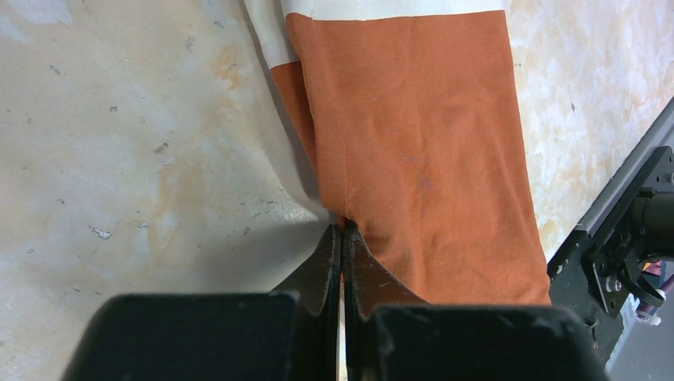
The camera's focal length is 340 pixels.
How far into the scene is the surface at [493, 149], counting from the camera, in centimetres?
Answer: 19.9cm
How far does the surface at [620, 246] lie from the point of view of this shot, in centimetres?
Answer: 29.4cm
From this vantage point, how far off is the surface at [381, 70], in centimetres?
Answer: 15.7cm
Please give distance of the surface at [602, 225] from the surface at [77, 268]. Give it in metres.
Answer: 0.360m
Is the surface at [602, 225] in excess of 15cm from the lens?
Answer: Yes
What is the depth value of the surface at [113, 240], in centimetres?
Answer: 11.1cm
